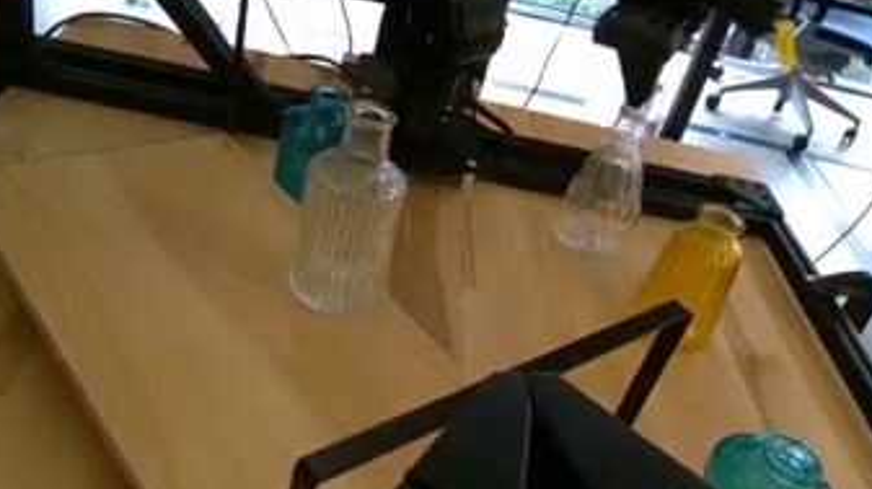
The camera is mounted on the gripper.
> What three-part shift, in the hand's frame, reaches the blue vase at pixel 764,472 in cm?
Right by 15.1 cm, down by 19.9 cm, forward by 27.3 cm
